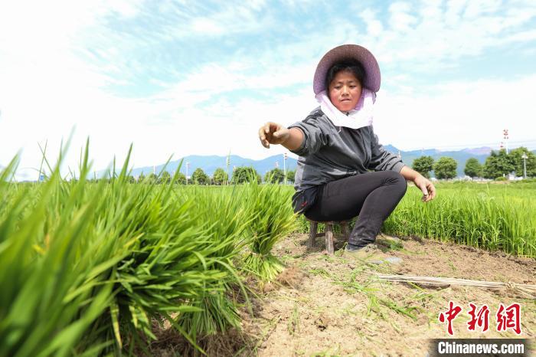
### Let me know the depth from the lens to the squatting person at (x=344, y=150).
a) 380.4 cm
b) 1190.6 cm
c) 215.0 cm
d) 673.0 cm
c

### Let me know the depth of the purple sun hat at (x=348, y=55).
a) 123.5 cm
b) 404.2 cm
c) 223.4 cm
c

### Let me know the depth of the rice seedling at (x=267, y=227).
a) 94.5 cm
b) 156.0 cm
b

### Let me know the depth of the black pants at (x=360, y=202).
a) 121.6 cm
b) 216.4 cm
b

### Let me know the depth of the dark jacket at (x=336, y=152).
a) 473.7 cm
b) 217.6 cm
b

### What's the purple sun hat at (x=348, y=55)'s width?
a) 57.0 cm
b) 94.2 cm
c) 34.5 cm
c

